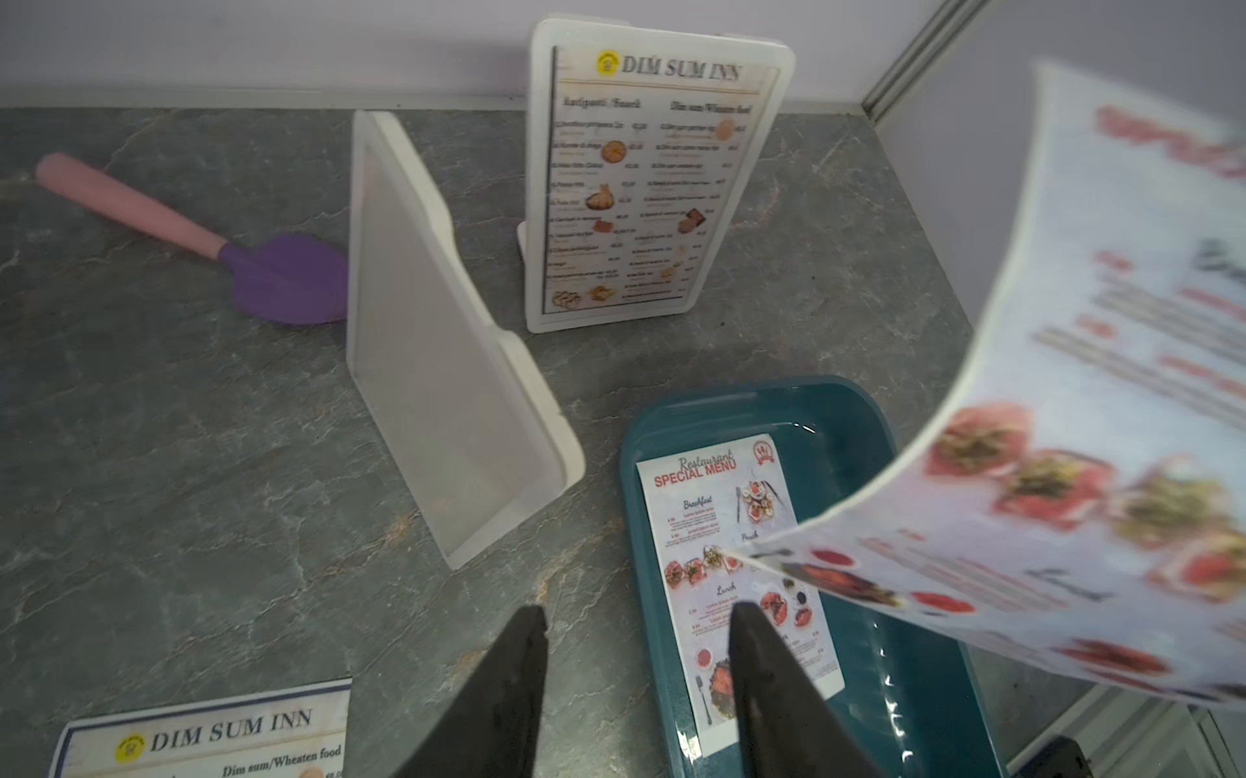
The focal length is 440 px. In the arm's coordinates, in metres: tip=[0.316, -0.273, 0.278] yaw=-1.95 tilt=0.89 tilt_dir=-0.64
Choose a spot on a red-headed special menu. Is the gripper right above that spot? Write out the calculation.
Red-headed special menu: pixel (1045, 533)
Going straight down, the gripper lands at: (522, 587)
Offset right in the image: about 0.082 m
Offset up in the image: about 0.018 m
Image right, in the arm's axes = (cos(yaw), sin(yaw)) = (cos(-1.95), sin(-1.95)) = (-0.370, -0.929)
Image up, in the arm's axes = (-sin(yaw), cos(yaw)) = (0.929, -0.370)
Move = offset right * image right + offset up * image up = 0.082 * (-0.370, -0.929) + 0.018 * (0.929, -0.370) = (-0.014, -0.083) m
Goal = tip + move = (0.316, -0.273) + (-0.014, -0.083) = (0.302, -0.356) m
Length of the move = sqrt((-0.014)^2 + (-0.083)^2) = 0.084 m
Lined up (within 0.02 m)? 0.084 >= 0.02, so no
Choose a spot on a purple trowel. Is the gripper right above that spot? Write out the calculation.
Purple trowel: pixel (292, 277)
Going straight down, the gripper lands at: (522, 587)
Offset right in the image: about -0.197 m
Offset up in the image: about 0.212 m
Image right, in the arm's axes = (cos(yaw), sin(yaw)) = (cos(-1.95), sin(-1.95)) = (-0.370, -0.929)
Image up, in the arm's axes = (-sin(yaw), cos(yaw)) = (0.929, -0.370)
Move = offset right * image right + offset up * image up = -0.197 * (-0.370, -0.929) + 0.212 * (0.929, -0.370) = (0.270, 0.105) m
Goal = tip + move = (0.316, -0.273) + (0.270, 0.105) = (0.586, -0.168) m
Length of the move = sqrt(0.270^2 + 0.105^2) = 0.290 m
Lined up (within 0.02 m)? 0.290 >= 0.02, so no
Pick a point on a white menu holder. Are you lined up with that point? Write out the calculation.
White menu holder: pixel (651, 106)
Going straight down, the gripper lands at: (522, 587)
Offset right in the image: about 0.038 m
Offset up in the image: about 0.258 m
Image right, in the arm's axes = (cos(yaw), sin(yaw)) = (cos(-1.95), sin(-1.95)) = (-0.370, -0.929)
Image up, in the arm's axes = (-sin(yaw), cos(yaw)) = (0.929, -0.370)
Move = offset right * image right + offset up * image up = 0.038 * (-0.370, -0.929) + 0.258 * (0.929, -0.370) = (0.226, -0.131) m
Goal = tip + move = (0.316, -0.273) + (0.226, -0.131) = (0.542, -0.404) m
Length of the move = sqrt(0.226^2 + (-0.131)^2) = 0.261 m
Lined up (within 0.02 m)? 0.261 >= 0.02, so no
